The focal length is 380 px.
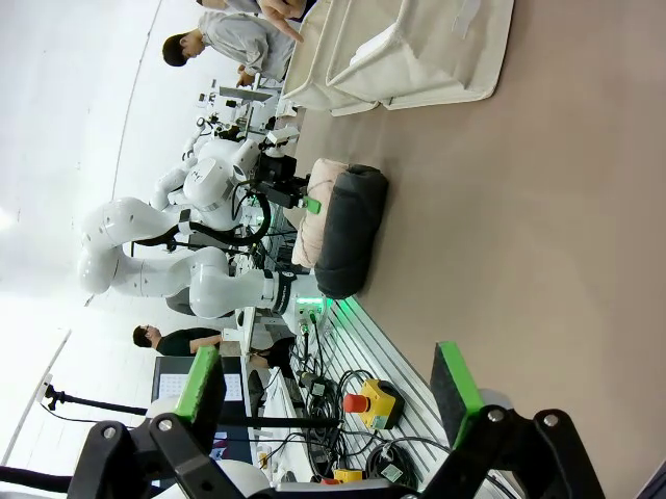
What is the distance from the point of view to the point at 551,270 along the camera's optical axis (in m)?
0.278

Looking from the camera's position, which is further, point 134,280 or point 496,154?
point 134,280

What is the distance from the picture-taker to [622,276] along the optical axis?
0.213m

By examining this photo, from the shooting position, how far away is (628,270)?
209 millimetres

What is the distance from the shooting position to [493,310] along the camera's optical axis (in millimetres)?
333

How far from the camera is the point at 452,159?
1.406ft

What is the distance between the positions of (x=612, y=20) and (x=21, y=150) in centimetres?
574.9

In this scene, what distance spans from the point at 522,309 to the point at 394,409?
449mm

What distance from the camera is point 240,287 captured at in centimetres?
101.1

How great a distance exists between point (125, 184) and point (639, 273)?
533.8 cm

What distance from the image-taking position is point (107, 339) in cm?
355.9

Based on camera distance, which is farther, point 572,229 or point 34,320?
point 34,320

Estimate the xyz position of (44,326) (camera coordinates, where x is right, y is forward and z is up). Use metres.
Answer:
(-3.272, 3.334, -0.789)

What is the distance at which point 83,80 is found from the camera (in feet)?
12.502

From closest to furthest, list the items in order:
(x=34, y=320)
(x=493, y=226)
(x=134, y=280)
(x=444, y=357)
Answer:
(x=444, y=357), (x=493, y=226), (x=134, y=280), (x=34, y=320)

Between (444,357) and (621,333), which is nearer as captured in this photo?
(444,357)

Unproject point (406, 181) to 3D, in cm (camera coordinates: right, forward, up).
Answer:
(10.3, 52.5, 10.8)

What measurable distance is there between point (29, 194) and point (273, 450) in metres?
4.964

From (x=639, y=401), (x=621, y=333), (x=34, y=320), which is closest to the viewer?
(x=639, y=401)

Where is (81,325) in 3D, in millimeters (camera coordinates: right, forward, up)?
(-2869, 3589, -783)

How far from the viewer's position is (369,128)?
0.670 metres

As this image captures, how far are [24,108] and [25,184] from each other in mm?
1046

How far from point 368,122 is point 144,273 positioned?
2.348 ft
